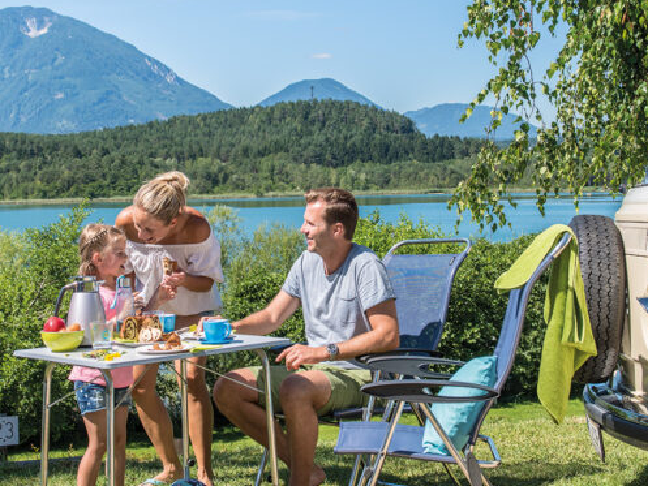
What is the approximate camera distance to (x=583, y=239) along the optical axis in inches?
167

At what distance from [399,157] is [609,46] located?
225ft

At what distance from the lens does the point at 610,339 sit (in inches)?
163

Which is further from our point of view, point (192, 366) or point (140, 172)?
point (140, 172)

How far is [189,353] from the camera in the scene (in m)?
3.94

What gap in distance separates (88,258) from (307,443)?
1381mm

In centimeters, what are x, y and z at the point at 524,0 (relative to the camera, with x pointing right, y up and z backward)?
(186, 225, -902)

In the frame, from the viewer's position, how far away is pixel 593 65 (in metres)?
8.26

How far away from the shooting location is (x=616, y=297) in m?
4.14

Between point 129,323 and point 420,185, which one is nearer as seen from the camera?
point 129,323

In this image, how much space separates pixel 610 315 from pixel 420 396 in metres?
1.07

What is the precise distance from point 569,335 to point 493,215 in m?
6.37

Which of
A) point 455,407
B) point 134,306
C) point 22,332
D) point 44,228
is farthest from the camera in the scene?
point 44,228

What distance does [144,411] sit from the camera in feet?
16.2

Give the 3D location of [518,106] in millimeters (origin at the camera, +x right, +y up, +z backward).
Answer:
(1888, 1331, -9463)

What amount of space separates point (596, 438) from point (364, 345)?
1.33m

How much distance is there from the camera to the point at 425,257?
5.27 metres

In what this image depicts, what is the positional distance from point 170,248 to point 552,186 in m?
5.80

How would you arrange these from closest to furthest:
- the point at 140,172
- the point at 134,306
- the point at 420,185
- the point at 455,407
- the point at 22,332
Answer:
the point at 455,407 → the point at 134,306 → the point at 22,332 → the point at 420,185 → the point at 140,172

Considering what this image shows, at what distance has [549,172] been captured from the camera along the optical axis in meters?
9.61

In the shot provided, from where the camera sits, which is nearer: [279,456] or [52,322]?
[52,322]

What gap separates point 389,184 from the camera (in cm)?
6651

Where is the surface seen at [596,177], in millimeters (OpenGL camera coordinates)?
(2571, 614, -9190)
